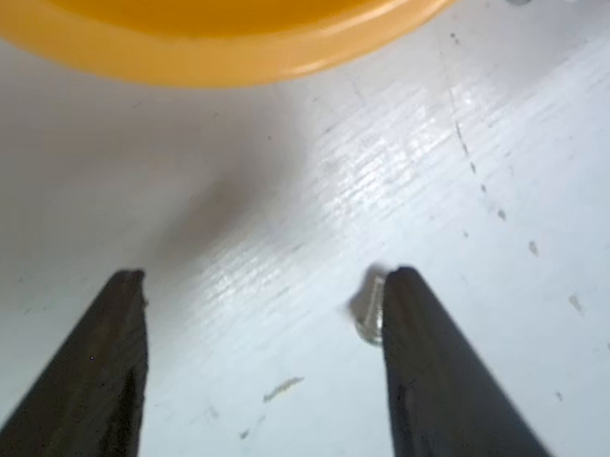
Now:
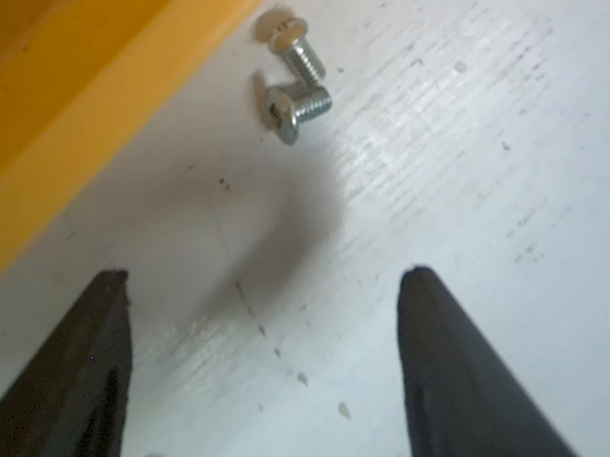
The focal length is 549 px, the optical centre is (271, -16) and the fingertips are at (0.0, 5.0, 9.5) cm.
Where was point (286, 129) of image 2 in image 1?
out of view
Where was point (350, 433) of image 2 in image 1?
[537, 268]
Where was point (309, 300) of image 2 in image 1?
[513, 148]
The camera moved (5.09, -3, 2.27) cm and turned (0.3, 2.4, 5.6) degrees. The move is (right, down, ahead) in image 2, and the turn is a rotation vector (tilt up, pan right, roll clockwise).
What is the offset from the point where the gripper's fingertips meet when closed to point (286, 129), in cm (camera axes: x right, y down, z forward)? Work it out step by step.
Same point in image 1: out of view, so can't triangulate
Estimated depth ≈ 10.9 cm
Right of the camera ≈ 0.3 cm
Down from the camera ≈ 2.7 cm
Offset = (right, down, depth) - fingertips = (0.3, 2.7, 10.9) - (0.0, 5.0, 9.5) = (0.3, -2.3, 1.4) cm
Between the fingers? no
